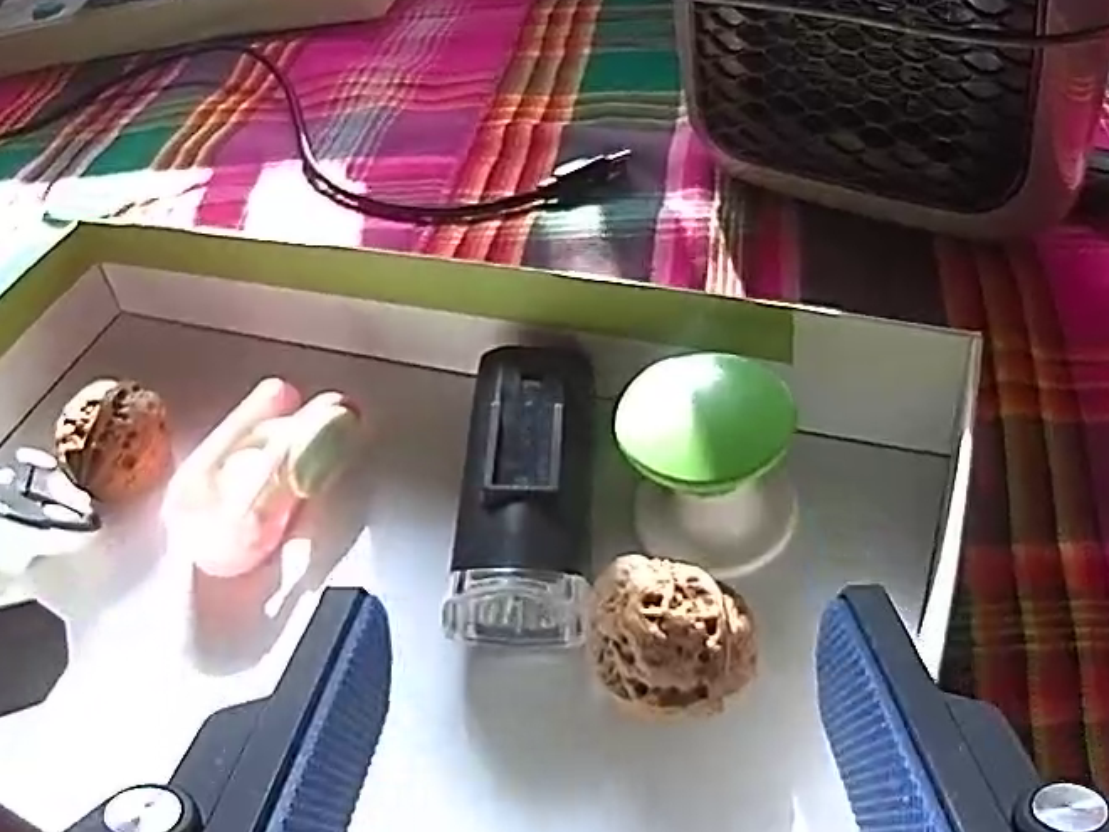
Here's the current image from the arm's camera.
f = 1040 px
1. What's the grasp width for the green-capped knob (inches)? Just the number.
1.3
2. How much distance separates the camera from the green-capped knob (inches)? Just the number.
7.4
